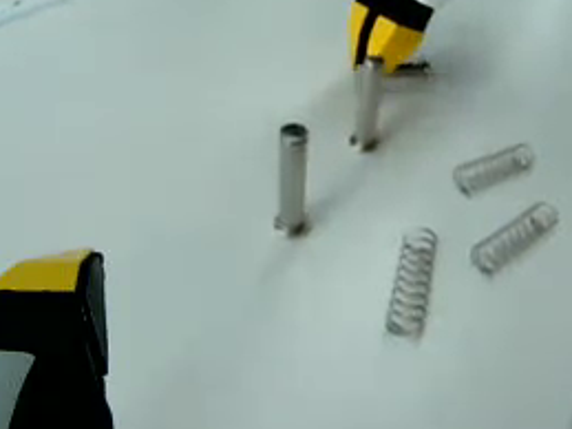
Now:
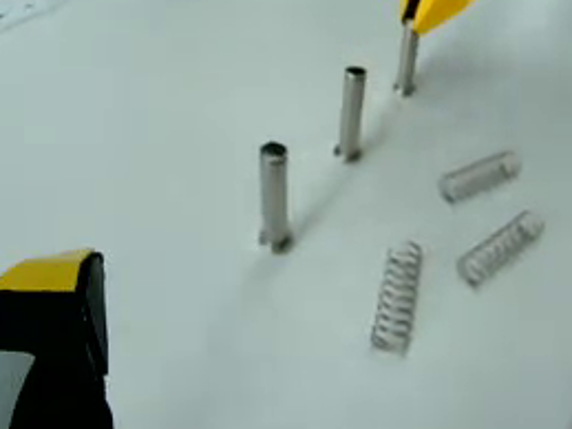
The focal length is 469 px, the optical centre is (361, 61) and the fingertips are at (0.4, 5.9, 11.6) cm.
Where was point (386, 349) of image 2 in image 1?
[400, 334]
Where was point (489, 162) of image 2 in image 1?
[503, 155]
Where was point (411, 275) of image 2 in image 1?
[426, 260]
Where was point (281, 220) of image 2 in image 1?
[298, 204]
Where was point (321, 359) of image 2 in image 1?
[332, 347]
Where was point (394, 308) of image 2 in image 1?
[408, 293]
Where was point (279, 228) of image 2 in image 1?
[295, 213]
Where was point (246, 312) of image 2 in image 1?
[259, 299]
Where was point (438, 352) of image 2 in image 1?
[450, 341]
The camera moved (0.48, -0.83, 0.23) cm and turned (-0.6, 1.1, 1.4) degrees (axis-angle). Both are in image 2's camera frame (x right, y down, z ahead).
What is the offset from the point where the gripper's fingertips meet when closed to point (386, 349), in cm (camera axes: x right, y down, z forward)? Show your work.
Match in image 1: (400, 334)
Lens distortion: too large to triangulate
Depth by eye ≈ 16.7 cm
Right of the camera ≈ 1.0 cm
Down from the camera ≈ 11.9 cm
From the fingertips = (right, down, depth) - fingertips = (1.0, 11.9, 16.7) - (0.4, 5.9, 11.6) = (0.6, 6.0, 5.1) cm
Between the fingers? no
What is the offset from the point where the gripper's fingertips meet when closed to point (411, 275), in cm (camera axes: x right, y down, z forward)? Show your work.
Match in image 1: (426, 260)
Lens distortion: too large to triangulate
Depth by eye ≈ 19.6 cm
Right of the camera ≈ 2.3 cm
Down from the camera ≈ 9.7 cm
From the fingertips = (right, down, depth) - fingertips = (2.3, 9.7, 19.6) - (0.4, 5.9, 11.6) = (1.9, 3.8, 8.0) cm
Between the fingers? no
